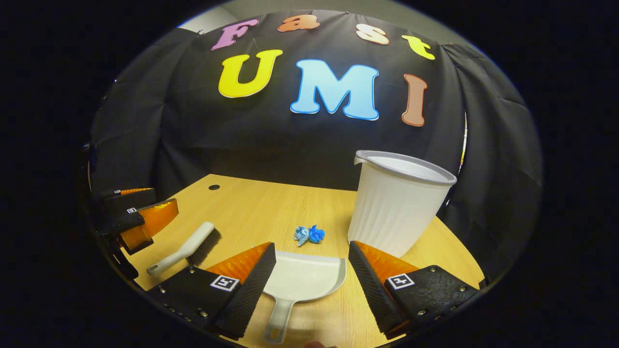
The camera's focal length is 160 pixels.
Which is the more faraway one, point (365, 250) or point (242, 91)? Reply in plain English.
Farther: point (242, 91)

Judging from the image, how far is point (378, 283) from point (365, 250)? I need it in m. A rough figure will do. Reply in plain English.
They're about 0.05m apart.

Tell me which of point (378, 283) and point (416, 156) sits nearer to the lens. Reply in plain English.
Going with point (378, 283).

